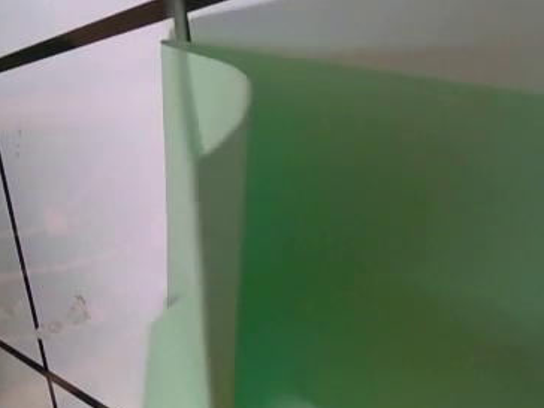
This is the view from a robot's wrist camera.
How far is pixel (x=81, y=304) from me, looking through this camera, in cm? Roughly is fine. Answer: Depth: 16 centimetres.
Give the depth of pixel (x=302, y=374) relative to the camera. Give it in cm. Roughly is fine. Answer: Estimated at 10 centimetres.
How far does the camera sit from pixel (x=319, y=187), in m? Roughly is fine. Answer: About 0.09 metres from the camera.
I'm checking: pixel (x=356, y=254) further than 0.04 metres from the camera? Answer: Yes
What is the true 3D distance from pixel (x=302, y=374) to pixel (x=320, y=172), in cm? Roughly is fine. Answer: About 4 centimetres.
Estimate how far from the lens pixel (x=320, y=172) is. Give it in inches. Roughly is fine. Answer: I'd estimate 3 inches.
